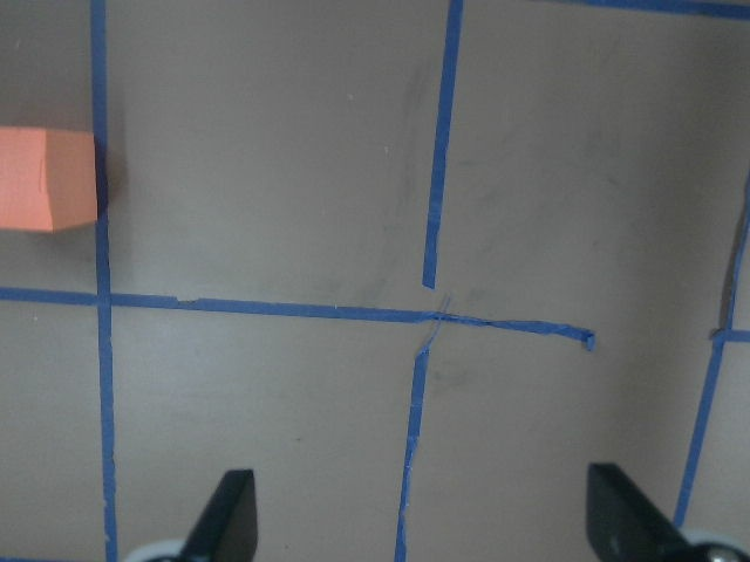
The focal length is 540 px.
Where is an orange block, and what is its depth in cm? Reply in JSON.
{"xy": [48, 178], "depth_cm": 33.5}
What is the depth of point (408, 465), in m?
0.446
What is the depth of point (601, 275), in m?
0.416
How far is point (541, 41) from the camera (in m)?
0.379
